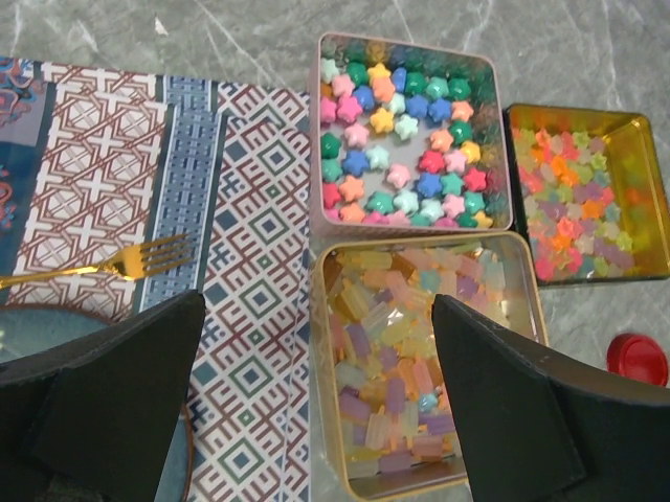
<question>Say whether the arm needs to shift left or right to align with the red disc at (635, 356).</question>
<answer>right</answer>
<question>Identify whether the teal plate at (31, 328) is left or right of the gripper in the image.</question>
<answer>left</answer>
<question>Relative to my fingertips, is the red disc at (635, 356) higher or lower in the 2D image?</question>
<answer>lower</answer>
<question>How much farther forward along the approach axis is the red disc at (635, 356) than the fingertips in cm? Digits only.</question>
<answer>10.1</answer>
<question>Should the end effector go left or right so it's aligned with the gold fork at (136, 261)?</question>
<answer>left</answer>
